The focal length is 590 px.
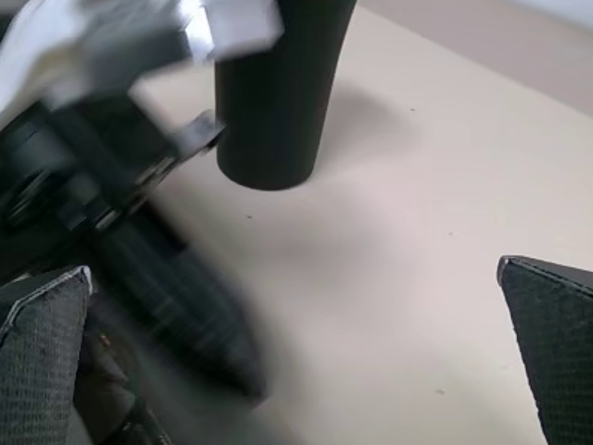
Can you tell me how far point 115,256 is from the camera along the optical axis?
17.5 cm

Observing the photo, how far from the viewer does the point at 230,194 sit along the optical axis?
13.48 inches

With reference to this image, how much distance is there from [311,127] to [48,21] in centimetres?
20.6

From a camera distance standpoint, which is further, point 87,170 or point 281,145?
point 281,145

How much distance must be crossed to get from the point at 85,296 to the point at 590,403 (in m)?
0.076

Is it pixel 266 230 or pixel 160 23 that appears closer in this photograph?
pixel 160 23

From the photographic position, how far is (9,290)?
0.081 metres

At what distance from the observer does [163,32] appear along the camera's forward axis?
5.69 inches

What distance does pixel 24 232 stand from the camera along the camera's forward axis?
0.545ft

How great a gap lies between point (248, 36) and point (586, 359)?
0.342 ft

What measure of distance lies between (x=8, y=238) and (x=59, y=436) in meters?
0.103

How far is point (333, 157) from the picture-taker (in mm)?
387

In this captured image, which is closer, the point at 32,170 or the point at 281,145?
the point at 32,170

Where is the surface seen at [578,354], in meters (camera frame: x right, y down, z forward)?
(0.038, 0.018, 0.082)

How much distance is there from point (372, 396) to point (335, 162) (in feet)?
0.601

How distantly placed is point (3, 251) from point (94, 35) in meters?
0.065

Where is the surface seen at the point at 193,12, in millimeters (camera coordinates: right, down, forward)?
(-24, -49, 139)

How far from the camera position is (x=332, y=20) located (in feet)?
0.968

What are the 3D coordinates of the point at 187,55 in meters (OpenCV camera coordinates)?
(-0.028, -0.043, 0.152)

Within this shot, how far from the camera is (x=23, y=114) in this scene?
0.531 ft

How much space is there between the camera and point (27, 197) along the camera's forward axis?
164 millimetres
